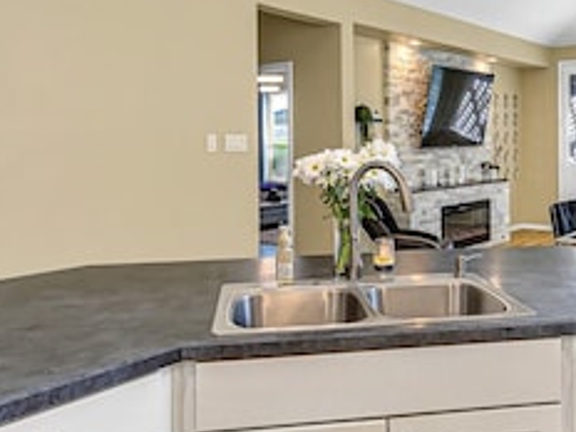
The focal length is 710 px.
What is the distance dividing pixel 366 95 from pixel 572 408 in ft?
17.5

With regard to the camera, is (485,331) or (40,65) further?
(40,65)

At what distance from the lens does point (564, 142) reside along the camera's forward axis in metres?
9.18

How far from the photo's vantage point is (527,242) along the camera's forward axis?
8821 millimetres

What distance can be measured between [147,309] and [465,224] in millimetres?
6574

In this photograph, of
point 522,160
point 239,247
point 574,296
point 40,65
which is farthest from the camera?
point 522,160

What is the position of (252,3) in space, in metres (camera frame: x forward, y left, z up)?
(4.70, 0.21, 1.43)

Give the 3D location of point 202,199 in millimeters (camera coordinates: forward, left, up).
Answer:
(4444, 492, 113)

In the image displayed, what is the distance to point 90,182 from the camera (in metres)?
3.92

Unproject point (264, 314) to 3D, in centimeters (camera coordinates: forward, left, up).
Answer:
(199, 5, -26)

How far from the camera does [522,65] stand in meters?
9.11

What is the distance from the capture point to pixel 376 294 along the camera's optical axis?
2.01 meters

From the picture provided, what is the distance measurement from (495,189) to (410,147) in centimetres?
194

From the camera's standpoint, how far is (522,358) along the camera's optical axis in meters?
1.57

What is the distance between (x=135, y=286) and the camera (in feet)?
6.88

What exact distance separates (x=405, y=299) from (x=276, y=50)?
4412 mm

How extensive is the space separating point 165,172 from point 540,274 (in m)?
2.65

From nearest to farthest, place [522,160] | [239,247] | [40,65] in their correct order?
[40,65], [239,247], [522,160]

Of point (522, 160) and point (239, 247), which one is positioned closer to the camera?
point (239, 247)

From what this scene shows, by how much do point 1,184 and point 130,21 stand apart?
1.14 meters

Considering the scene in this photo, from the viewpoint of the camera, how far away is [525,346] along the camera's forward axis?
157cm

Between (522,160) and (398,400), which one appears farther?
(522,160)

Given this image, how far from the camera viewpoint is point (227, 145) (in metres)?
4.53
